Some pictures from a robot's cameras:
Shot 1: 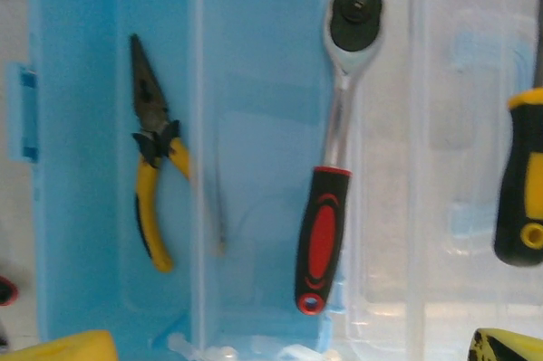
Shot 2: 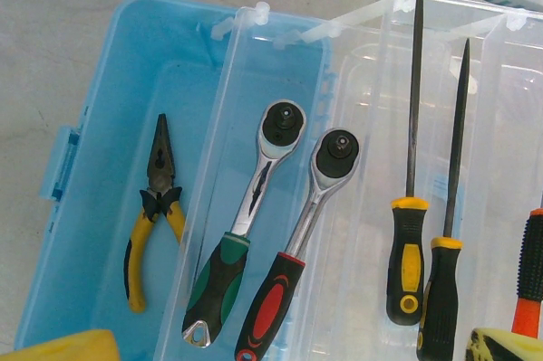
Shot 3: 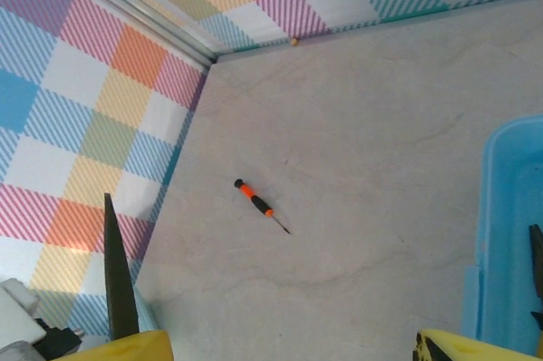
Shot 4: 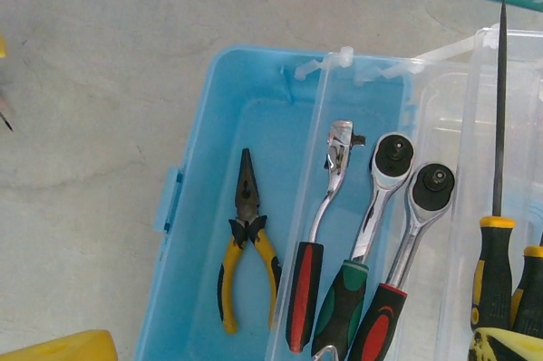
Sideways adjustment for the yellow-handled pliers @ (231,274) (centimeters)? left: 5 centimetres
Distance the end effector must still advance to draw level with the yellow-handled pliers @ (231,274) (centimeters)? 18 centimetres
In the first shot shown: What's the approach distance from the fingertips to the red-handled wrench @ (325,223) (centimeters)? 7 centimetres
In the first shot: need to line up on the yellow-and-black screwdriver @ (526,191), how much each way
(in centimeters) right: 8 centimetres; up: 3 centimetres
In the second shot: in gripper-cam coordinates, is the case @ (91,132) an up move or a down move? up
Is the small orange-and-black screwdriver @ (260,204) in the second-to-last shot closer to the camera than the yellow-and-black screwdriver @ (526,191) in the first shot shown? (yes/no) no
